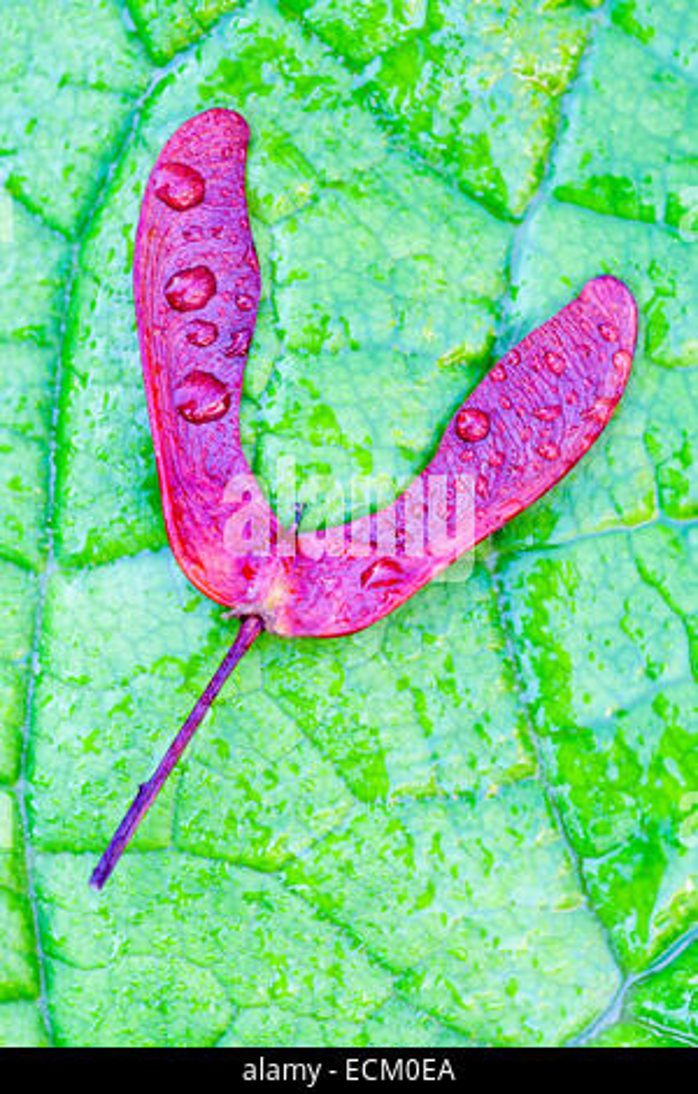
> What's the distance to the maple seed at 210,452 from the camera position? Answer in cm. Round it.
11 cm
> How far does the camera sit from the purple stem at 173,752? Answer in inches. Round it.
4 in
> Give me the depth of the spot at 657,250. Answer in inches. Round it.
5 in
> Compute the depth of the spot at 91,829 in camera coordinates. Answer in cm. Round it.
12 cm
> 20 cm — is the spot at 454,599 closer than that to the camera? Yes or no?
yes
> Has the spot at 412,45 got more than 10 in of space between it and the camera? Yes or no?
no
